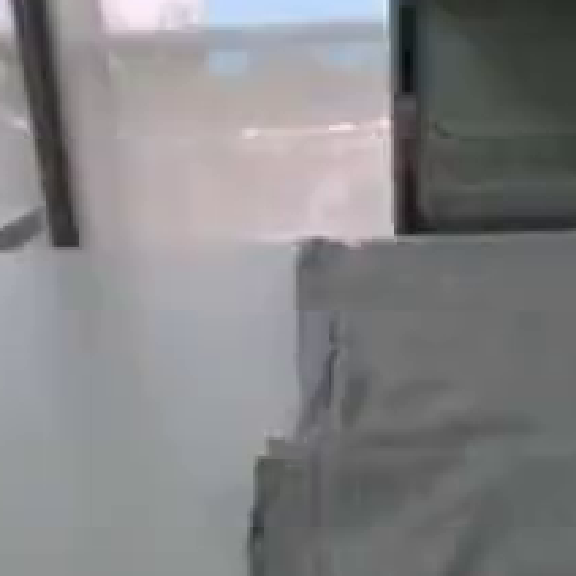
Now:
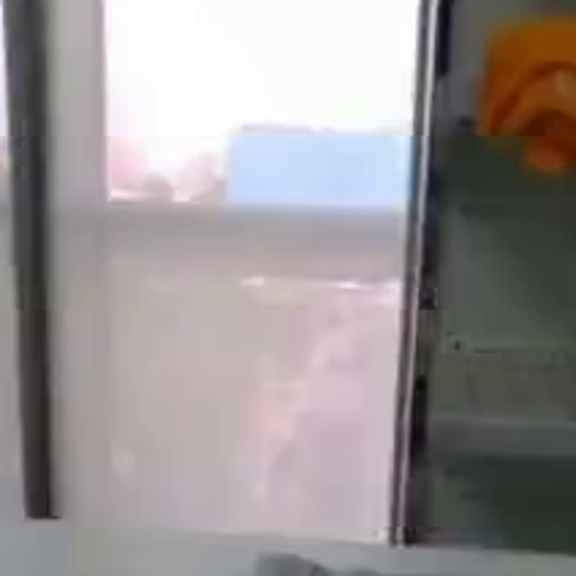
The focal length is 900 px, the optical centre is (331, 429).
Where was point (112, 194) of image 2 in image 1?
[109, 27]
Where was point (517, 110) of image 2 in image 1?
out of view
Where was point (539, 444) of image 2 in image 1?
[514, 202]
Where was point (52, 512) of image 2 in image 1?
[92, 336]
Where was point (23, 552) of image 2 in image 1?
[120, 259]
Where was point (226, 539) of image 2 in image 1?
[263, 241]
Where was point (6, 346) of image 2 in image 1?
[30, 186]
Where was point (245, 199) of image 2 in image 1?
[235, 19]
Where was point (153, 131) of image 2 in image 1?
out of view
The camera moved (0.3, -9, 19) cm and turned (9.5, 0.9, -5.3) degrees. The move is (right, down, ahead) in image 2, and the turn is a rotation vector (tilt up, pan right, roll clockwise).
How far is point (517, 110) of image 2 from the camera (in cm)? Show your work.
Match in image 1: out of view, so can't triangulate
Depth by eye ≈ 93.3 cm
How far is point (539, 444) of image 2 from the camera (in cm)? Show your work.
Match in image 1: (514, 202)
Lens distortion: small
Corrected for the turn = (514, 202) rotated by (-9.5, -0.9, 5.3) degrees = (508, 372)
Parallax in y = 372 - 444 = -72 px
Pixels from centre = 372 - 429 = -57 px
Depth = (focal length × move down - pixels from centre × move ahead) / parallax = (900 × (-9) - (-57) × 19) / (-72) = (-8100 - (-1083)) / (-72) = -7017 / (-72) = 97.5 cm
